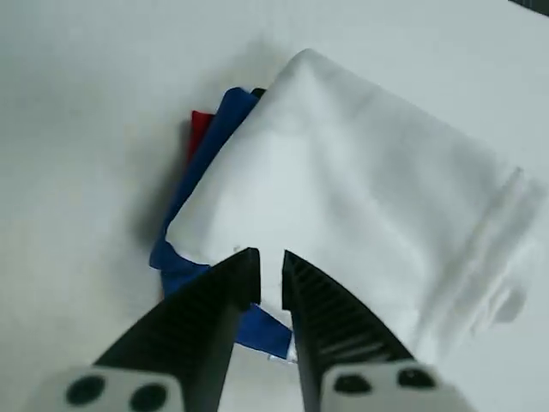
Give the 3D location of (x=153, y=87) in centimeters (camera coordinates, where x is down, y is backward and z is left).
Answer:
(-7.4, -25.3, 7.6)

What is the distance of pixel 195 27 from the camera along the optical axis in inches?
10.24

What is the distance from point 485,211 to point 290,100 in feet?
0.571

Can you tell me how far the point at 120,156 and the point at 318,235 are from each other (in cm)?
13.9

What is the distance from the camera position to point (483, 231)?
0.295 metres

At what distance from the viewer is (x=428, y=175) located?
0.939ft

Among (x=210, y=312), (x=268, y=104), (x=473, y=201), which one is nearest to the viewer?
(x=210, y=312)

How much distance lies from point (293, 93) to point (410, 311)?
174mm

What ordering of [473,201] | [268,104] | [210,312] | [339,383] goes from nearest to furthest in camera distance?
[339,383] < [210,312] < [268,104] < [473,201]

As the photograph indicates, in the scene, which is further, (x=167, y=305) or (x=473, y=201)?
(x=473, y=201)

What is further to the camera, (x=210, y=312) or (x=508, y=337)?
(x=508, y=337)

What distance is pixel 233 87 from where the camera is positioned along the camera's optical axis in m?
0.265

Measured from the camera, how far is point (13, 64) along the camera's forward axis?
0.774 ft

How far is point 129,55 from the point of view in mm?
251

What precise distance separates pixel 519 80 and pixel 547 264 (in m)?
0.152

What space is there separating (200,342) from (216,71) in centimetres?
21.2

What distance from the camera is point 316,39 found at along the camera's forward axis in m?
0.279

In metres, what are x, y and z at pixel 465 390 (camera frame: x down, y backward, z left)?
(0.147, -0.304, -0.152)

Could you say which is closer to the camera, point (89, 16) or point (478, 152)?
point (89, 16)

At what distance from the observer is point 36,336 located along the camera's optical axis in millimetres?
237

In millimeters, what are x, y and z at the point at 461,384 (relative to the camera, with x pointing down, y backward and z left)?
(142, -303, -149)

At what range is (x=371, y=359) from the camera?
8.4cm

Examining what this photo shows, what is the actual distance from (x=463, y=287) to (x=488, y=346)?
61 mm
